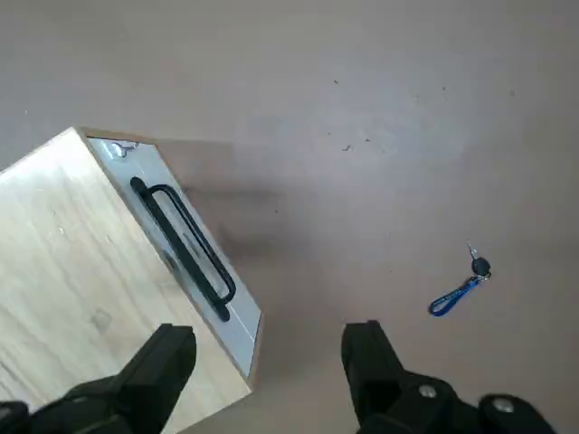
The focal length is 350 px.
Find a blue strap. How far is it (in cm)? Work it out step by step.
Pixel: (437, 307)
Opposite edges: (432, 314), (475, 276)
Span in pixels = √((475 − 432)² + (314 − 276)²) = 57 px
True span ≈ 9.7 cm
Depth = focal length × true span ÷ span in pixels = 350 × 9.7 ÷ 57 = 59.6 cm
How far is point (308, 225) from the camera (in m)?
0.578
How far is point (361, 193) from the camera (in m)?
0.568
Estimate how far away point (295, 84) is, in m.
0.540
